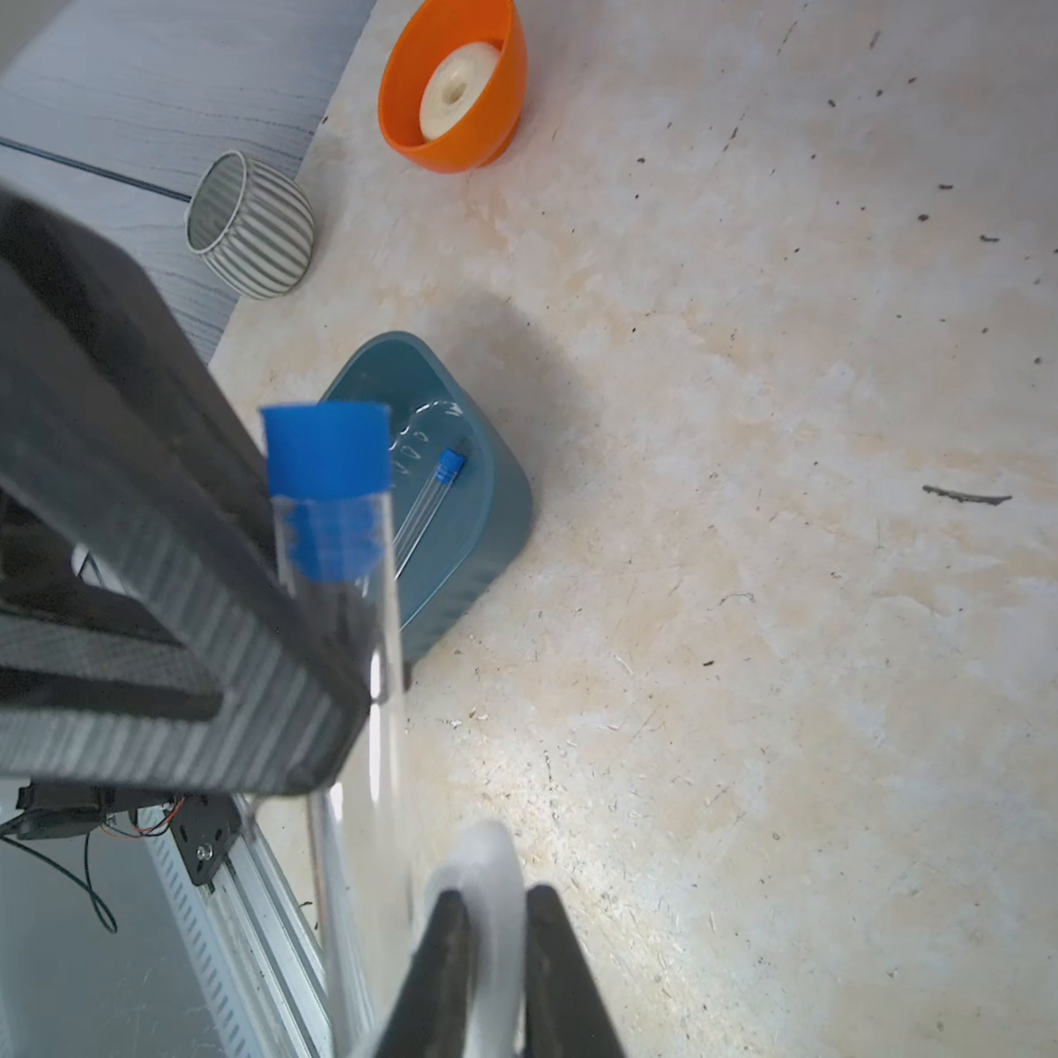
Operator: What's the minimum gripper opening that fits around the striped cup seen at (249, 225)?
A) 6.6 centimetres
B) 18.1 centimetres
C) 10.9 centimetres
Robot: C) 10.9 centimetres
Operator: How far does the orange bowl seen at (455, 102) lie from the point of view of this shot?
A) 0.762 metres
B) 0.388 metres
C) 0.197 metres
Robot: B) 0.388 metres
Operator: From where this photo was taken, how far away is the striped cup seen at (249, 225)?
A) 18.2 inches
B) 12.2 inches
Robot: A) 18.2 inches
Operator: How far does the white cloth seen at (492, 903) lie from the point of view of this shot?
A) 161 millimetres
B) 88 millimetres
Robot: B) 88 millimetres
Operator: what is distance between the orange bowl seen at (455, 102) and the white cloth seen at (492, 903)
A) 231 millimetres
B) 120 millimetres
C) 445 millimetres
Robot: C) 445 millimetres
